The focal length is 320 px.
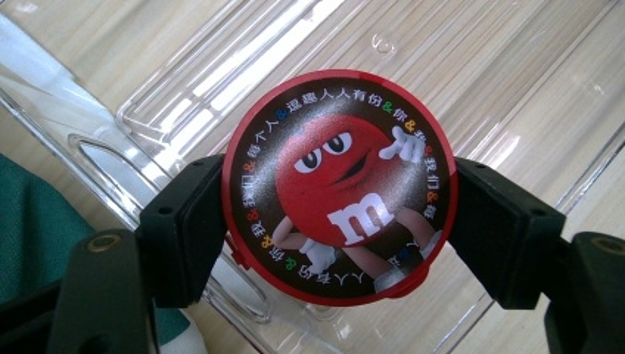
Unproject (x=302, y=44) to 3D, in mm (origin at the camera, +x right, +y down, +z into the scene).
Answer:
(-5, -72, 174)

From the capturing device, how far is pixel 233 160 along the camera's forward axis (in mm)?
78

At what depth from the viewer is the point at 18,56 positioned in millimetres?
165

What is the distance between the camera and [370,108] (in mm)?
76

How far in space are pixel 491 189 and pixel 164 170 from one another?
0.485 feet

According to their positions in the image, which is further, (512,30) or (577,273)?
(512,30)

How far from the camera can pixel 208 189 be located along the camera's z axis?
0.261ft

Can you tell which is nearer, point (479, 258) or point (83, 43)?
point (479, 258)

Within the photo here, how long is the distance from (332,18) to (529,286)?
15.8cm

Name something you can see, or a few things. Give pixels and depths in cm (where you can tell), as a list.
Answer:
- clear tray (472, 67)
- round red tin (339, 183): 7.4 cm

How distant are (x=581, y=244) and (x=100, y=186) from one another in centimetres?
19.0

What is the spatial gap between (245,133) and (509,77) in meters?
0.166

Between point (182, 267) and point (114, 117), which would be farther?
point (114, 117)

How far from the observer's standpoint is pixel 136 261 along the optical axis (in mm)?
61

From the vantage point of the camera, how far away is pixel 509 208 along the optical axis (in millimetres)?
71

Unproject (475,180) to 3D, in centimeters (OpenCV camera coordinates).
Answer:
(4.2, 0.1, 8.3)

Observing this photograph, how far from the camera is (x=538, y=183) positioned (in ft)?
0.565

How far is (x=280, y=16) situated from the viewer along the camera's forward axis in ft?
0.572
